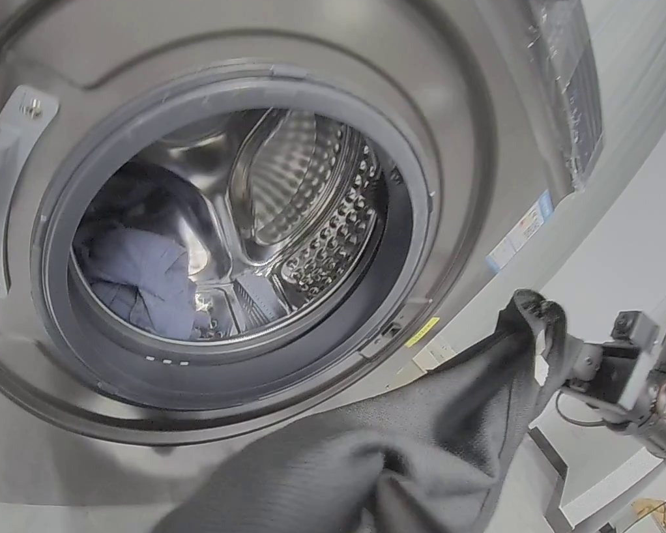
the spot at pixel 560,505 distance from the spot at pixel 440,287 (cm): 183.1
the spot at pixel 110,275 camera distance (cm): 31.7
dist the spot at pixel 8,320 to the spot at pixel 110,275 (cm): 14.9
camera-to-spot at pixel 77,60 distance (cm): 12.0
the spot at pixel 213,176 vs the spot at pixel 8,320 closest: spot at pixel 8,320
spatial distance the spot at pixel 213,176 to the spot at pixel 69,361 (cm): 32.3
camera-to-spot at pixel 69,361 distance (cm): 21.3
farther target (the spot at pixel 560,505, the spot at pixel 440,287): spot at pixel 560,505
